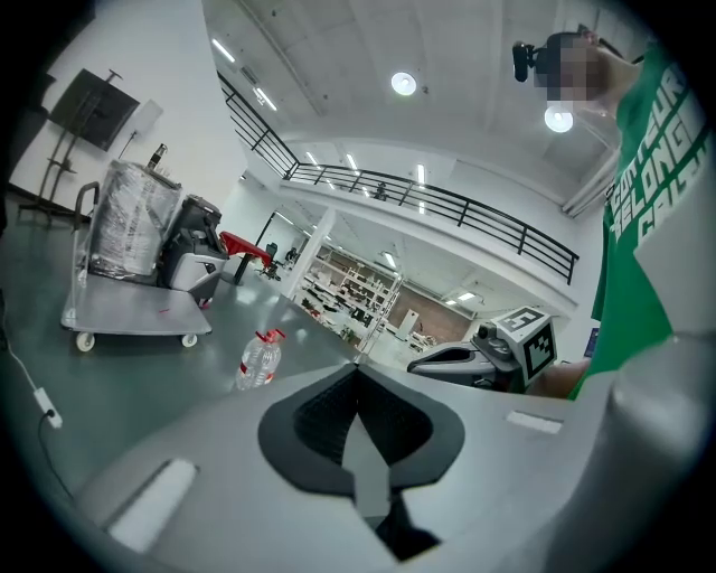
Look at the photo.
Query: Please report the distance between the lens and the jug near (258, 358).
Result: 96 cm
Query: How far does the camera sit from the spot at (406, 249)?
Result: 446 cm
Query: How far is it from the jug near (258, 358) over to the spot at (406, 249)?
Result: 429 cm
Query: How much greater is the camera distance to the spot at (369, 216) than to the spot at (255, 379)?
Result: 236 cm
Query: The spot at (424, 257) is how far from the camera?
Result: 439 cm
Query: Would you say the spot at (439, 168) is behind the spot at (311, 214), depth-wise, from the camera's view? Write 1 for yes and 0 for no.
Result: 0
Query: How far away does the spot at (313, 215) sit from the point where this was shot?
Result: 603 cm
